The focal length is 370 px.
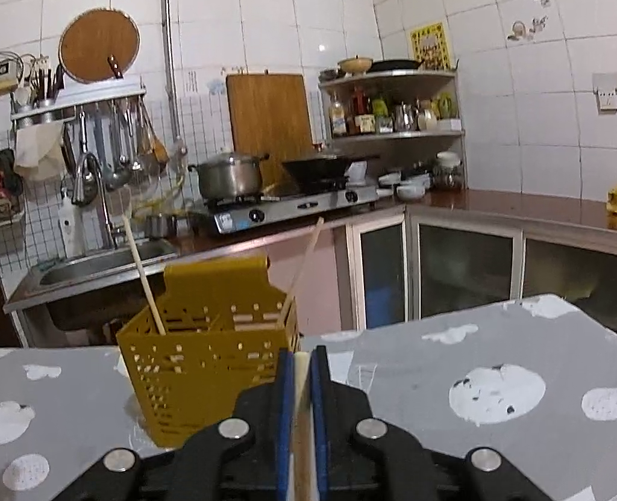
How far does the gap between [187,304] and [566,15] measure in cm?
186.4

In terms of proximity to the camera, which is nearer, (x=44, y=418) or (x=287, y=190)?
(x=44, y=418)

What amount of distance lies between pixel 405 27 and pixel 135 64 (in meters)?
1.547

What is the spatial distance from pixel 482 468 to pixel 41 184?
1679mm

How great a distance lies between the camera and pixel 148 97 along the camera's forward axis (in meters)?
1.437

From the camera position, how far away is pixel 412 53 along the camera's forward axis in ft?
6.340

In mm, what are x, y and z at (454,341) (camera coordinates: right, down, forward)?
(190, 117, 447)

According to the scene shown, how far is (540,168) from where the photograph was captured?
1493 mm

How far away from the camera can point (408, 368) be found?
1.333 ft

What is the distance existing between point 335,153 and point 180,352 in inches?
55.76

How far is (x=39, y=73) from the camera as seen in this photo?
107.7cm

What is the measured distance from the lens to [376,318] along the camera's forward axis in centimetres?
158.2

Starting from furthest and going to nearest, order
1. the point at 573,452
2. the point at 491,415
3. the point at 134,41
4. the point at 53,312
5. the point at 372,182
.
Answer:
the point at 372,182 → the point at 134,41 → the point at 53,312 → the point at 491,415 → the point at 573,452

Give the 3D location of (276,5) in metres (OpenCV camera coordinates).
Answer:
(-0.166, -1.334, 1.692)

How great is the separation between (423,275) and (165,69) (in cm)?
149.0

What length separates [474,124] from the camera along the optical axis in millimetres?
1745

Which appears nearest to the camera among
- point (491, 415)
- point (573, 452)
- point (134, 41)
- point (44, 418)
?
point (573, 452)

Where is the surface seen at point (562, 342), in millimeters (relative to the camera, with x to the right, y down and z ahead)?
(335, 119, 395)

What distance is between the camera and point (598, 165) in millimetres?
1234

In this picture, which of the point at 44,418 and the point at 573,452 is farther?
the point at 44,418

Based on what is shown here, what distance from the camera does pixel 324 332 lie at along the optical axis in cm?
148.9

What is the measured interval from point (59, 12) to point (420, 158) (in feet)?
6.709

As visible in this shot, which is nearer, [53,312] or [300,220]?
[53,312]
